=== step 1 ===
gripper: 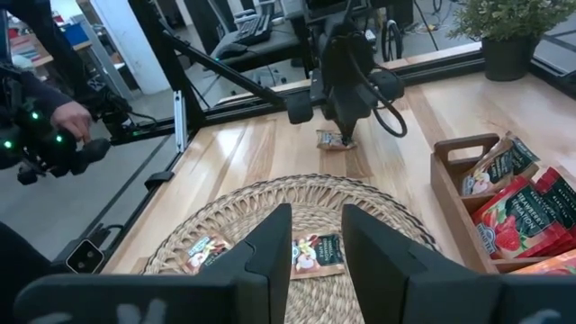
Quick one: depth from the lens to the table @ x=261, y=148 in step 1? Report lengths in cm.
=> 59
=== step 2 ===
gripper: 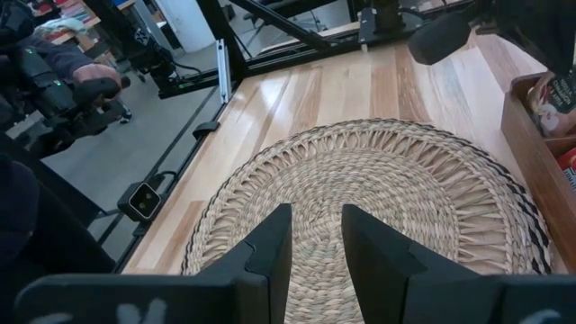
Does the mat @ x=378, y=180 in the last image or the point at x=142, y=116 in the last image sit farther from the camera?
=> point at x=142, y=116 in the last image
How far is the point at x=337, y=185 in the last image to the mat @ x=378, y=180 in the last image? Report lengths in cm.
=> 5
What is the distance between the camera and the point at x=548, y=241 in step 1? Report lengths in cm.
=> 23
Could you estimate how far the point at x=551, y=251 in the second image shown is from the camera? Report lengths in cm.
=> 24
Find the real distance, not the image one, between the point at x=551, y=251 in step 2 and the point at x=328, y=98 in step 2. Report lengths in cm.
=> 38
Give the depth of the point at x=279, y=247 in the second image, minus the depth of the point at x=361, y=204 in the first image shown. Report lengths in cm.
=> -32
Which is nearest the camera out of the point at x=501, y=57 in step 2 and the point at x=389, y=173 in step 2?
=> point at x=389, y=173 in step 2
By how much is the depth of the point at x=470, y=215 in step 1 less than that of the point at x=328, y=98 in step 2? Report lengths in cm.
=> 23
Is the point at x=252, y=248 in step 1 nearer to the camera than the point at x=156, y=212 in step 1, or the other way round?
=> point at x=252, y=248 in step 1
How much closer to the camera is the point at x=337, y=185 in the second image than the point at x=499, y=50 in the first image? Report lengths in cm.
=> 16
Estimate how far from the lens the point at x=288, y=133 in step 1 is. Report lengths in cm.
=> 61
